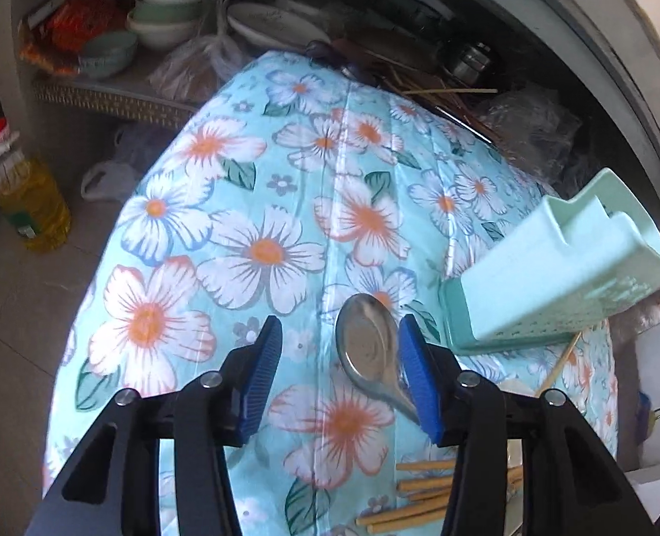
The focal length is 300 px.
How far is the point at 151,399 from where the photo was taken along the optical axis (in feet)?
0.237

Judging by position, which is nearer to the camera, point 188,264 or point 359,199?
point 188,264

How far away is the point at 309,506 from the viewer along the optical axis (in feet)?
0.353

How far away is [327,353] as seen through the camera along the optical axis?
5.89 inches

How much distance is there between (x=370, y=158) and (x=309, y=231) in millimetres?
94

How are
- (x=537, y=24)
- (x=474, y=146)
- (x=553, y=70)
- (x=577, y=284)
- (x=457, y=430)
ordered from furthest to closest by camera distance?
1. (x=553, y=70)
2. (x=474, y=146)
3. (x=537, y=24)
4. (x=577, y=284)
5. (x=457, y=430)

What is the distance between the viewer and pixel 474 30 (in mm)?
478

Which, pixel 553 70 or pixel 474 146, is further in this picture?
pixel 553 70

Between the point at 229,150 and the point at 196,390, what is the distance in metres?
0.156

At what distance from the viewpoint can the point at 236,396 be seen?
0.242ft

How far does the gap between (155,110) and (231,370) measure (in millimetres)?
446

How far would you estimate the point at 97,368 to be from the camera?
102 mm

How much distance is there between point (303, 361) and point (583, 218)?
153 mm

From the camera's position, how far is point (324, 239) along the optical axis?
0.177m

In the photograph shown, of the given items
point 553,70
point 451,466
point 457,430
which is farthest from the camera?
point 553,70

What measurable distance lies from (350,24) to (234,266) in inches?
22.57

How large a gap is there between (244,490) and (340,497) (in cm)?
4.6

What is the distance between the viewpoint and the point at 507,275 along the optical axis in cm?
15.1

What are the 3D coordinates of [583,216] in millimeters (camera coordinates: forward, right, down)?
(104, 119, -22)

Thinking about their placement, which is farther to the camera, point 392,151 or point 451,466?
point 392,151

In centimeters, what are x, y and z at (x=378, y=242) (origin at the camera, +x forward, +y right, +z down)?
(19.2, 3.1, -1.6)

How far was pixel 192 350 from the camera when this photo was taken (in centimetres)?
12.1

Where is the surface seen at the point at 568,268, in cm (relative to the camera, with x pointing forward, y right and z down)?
(11.1, 11.2, 0.2)
